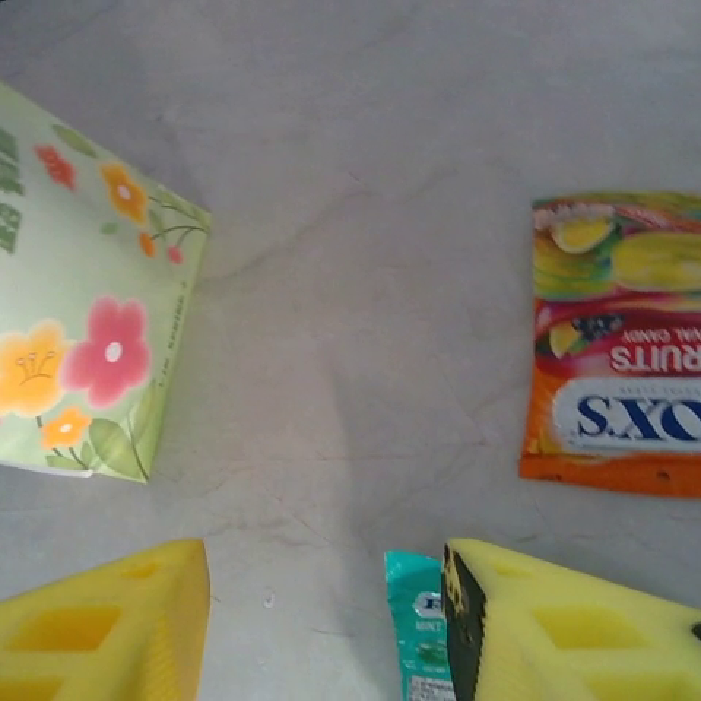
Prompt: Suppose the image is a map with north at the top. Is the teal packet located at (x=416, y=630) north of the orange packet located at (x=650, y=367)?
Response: no

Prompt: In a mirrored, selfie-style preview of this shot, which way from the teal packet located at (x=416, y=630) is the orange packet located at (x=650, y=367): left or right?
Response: left

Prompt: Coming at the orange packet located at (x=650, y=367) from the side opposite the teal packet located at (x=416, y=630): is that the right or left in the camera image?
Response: right

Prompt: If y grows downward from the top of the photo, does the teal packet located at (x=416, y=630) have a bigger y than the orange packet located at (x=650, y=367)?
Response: yes

